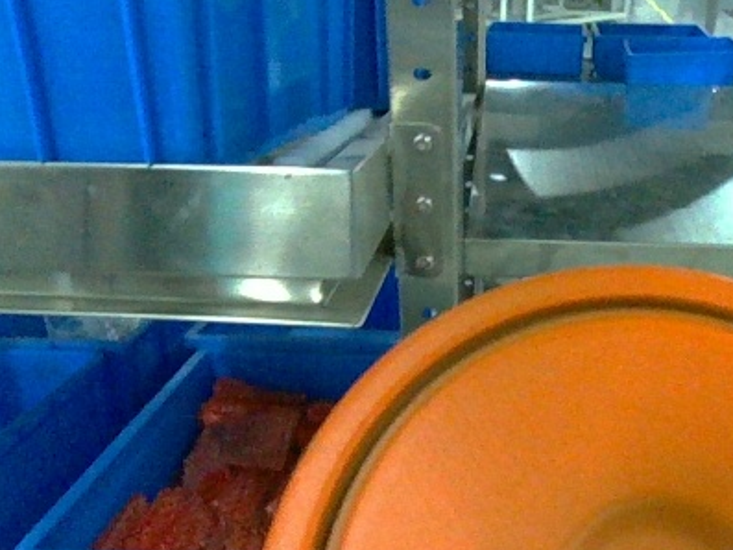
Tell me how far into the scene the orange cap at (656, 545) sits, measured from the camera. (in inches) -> 5.2 in
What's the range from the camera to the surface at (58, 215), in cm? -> 48.1 cm
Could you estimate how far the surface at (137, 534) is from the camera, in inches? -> 33.4 in
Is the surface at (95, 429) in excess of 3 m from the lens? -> no
